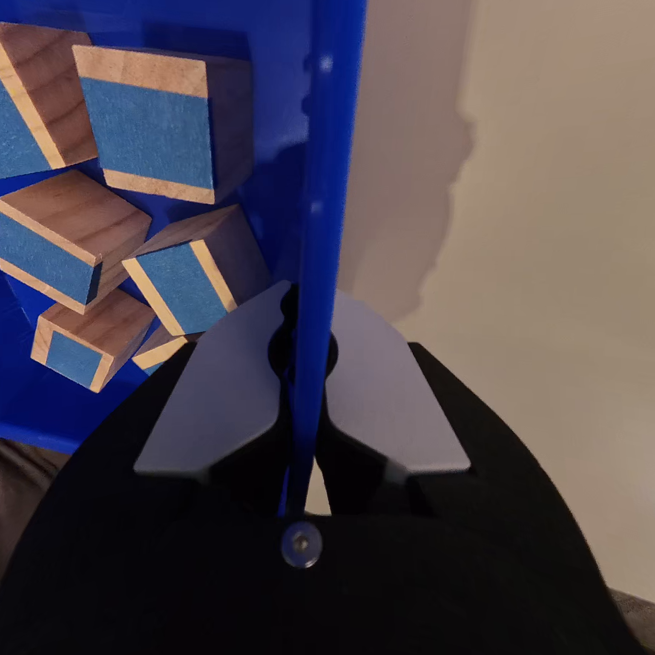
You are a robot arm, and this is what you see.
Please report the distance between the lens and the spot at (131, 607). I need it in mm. 45 mm
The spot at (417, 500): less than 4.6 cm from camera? No
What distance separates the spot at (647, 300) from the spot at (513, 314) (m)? 0.06 m
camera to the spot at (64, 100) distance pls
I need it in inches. 4 in
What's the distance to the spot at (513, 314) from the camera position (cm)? 22 cm
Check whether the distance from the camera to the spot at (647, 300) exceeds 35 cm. No
